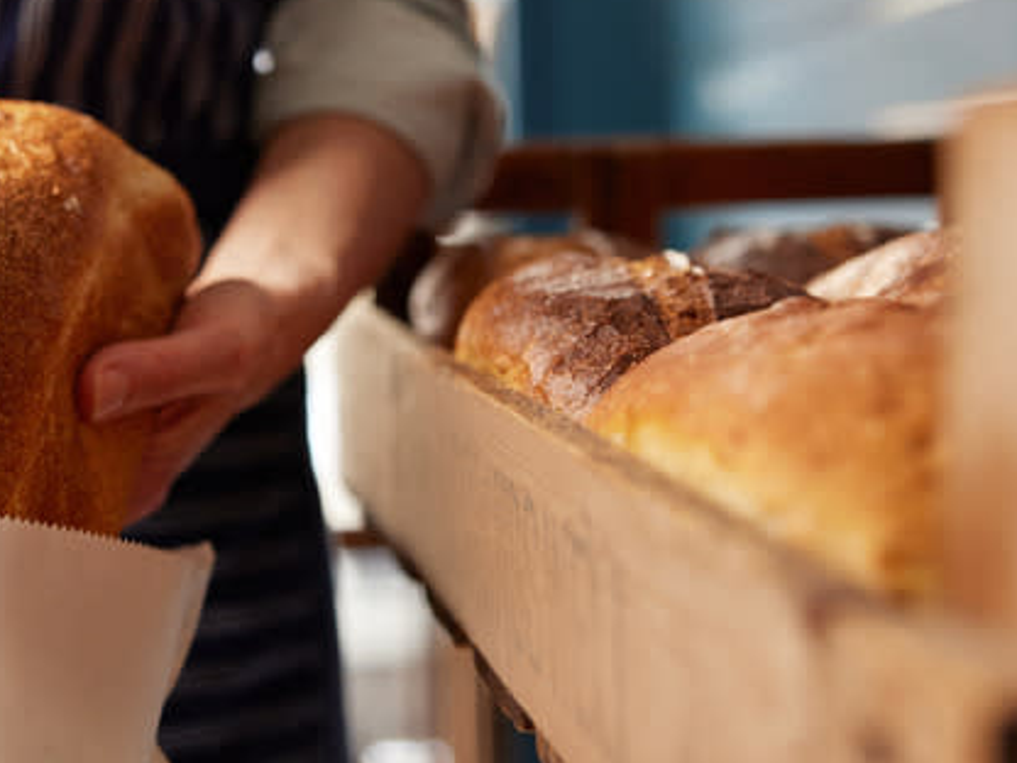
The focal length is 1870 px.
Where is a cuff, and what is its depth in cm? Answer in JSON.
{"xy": [385, 81], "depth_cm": 84.3}
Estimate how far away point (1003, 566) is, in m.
0.343
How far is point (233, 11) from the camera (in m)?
0.894
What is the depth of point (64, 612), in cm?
55.1
